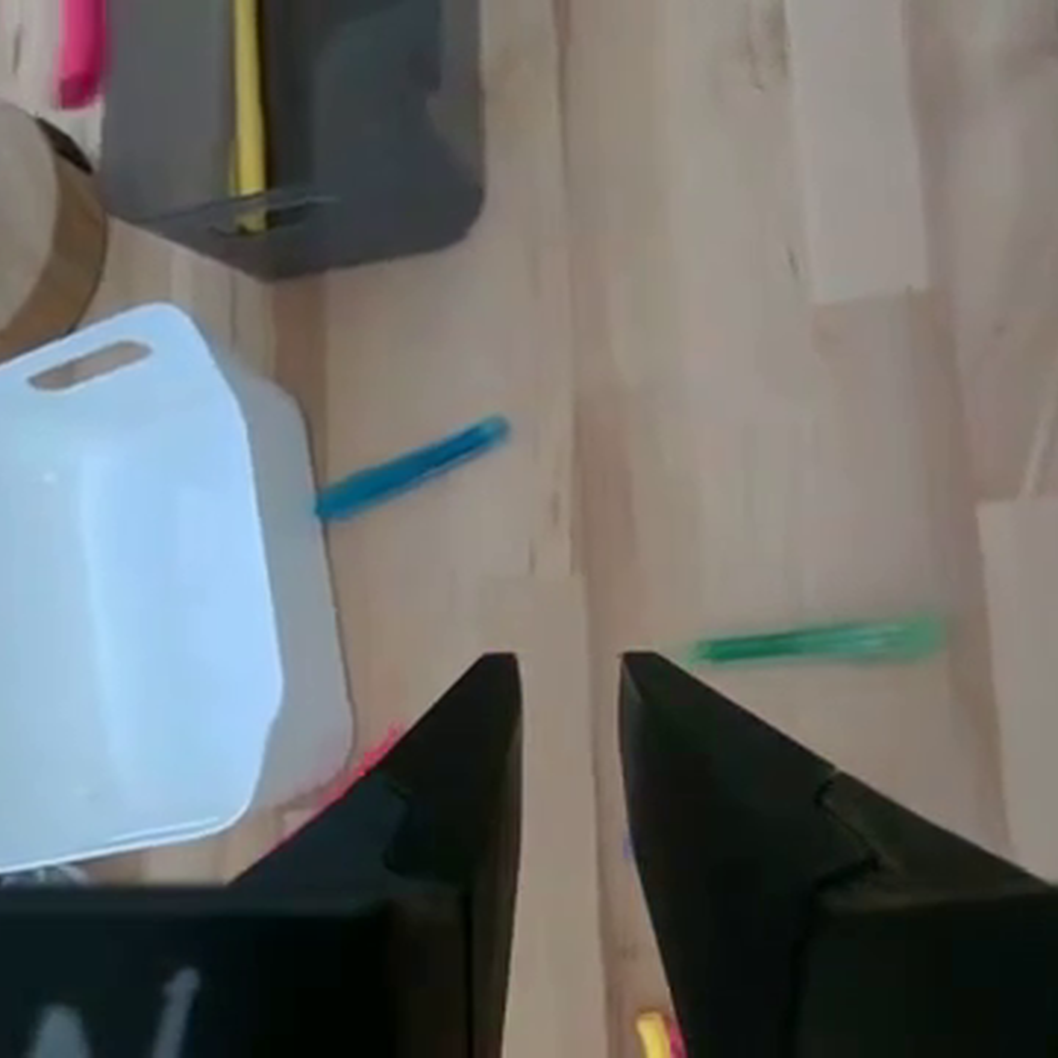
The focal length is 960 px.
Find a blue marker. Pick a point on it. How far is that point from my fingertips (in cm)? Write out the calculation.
Where the fingertips would meet: at (577, 704), depth ≈ 11.0 cm
Blue marker: at (380, 483), depth ≈ 40.1 cm
Ahead = object depth - fingertip depth = 40.1 - 11.0 = 29.1 cm
Right of the fingertips ≈ -5.6 cm
Down from the fingertips ≈ -4.2 cm
Total distance = sqrt(ahead^2 + right^2 + down^2) = sqrt(29.1^2 + (-5.6)^2 + (-4.2)^2) = 29.9 cm
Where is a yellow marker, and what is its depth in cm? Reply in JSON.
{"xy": [251, 107], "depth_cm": 44.2}
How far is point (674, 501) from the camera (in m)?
0.36
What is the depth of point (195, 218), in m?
0.37
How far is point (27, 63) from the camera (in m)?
0.52
